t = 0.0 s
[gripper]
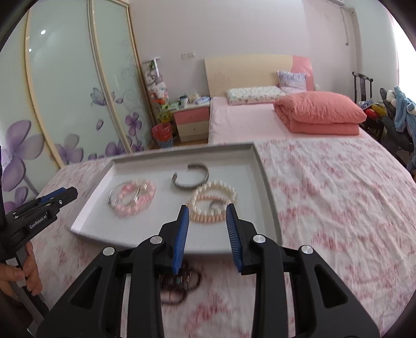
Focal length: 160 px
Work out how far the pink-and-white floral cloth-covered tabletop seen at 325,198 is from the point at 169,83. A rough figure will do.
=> 2.2 meters.
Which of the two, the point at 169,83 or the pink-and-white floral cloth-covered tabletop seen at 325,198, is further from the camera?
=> The point at 169,83.
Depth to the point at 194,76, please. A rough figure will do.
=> 1.9 meters.
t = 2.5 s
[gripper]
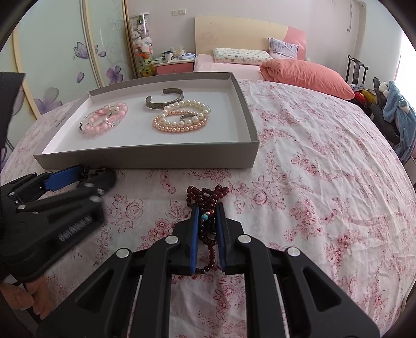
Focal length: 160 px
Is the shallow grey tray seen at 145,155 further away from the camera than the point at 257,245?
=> Yes.
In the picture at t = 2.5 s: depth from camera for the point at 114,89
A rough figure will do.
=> 0.3 meters.
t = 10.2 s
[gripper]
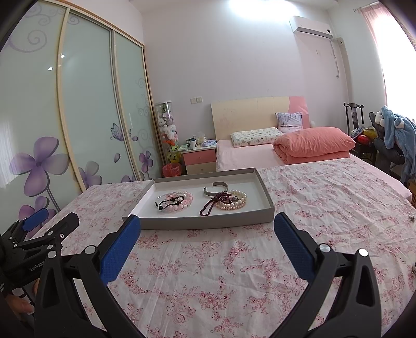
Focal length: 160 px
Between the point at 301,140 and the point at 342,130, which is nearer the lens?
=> The point at 301,140.
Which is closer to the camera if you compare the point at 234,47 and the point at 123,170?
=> The point at 123,170.
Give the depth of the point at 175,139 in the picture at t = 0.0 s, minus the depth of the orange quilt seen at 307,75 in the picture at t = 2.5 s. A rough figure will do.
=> 1.3 meters.
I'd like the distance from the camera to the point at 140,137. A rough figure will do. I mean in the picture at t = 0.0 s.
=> 1.8 meters.
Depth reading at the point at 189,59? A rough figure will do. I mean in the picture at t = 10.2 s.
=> 2.0 meters.
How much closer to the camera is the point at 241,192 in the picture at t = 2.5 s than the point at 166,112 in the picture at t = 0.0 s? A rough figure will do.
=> 1.8 meters.
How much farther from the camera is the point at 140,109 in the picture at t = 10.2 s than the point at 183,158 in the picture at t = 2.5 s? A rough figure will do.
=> 1.7 meters.
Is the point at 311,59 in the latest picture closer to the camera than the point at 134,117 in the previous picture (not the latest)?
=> No.
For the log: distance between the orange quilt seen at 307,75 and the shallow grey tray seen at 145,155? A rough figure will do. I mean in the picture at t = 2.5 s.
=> 1.1 meters.
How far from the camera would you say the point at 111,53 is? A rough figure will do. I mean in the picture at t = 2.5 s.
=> 1.2 meters.
